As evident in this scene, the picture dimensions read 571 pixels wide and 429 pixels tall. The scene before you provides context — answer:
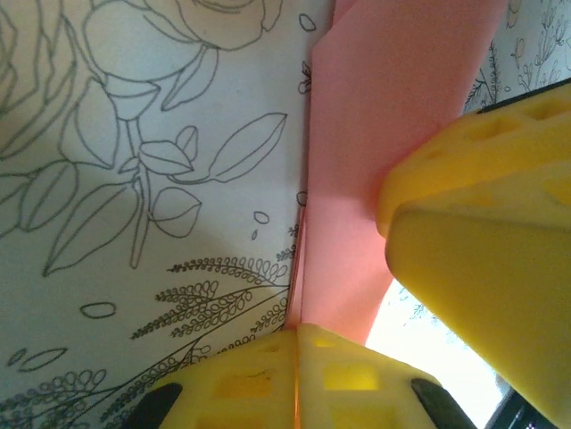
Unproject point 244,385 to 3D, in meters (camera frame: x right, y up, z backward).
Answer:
(-0.009, -0.036, -0.073)

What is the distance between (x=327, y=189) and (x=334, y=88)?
2.2cm

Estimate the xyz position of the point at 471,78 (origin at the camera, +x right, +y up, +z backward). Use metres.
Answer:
(0.052, 0.039, -0.098)

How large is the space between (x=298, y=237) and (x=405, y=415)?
0.043m

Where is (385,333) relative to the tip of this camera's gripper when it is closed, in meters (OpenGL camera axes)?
(0.034, -0.009, -0.034)

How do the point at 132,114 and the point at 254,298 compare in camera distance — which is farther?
the point at 254,298

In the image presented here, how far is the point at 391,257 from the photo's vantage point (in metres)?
0.068

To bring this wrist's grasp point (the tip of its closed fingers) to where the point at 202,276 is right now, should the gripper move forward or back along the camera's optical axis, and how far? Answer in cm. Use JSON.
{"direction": "back", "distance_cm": 2.4}

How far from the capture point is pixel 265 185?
7.4 cm

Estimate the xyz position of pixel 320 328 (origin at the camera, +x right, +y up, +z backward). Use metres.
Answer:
(0.008, -0.028, -0.087)

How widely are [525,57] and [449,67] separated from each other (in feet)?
0.268

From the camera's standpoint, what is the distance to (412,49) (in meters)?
0.082

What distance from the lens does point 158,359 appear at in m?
0.068

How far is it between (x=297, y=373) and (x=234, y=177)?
0.040 metres

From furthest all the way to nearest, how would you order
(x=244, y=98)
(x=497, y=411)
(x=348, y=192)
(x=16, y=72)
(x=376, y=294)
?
(x=497, y=411), (x=376, y=294), (x=348, y=192), (x=244, y=98), (x=16, y=72)

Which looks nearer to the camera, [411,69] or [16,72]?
[16,72]

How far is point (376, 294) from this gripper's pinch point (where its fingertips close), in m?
0.030

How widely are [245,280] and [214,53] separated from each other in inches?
1.80

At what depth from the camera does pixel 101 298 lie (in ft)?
0.189

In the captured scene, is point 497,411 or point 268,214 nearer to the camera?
point 268,214

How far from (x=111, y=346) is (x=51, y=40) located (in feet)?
0.159

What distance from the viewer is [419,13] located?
8.0 centimetres

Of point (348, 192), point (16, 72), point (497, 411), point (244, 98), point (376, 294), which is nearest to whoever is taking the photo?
point (16, 72)

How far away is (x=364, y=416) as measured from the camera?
0.194ft

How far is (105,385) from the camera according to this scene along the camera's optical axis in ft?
0.205

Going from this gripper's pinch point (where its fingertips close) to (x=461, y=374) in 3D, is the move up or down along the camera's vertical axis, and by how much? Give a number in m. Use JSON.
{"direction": "down", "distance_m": 0.061}

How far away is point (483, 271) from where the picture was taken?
5.3 cm
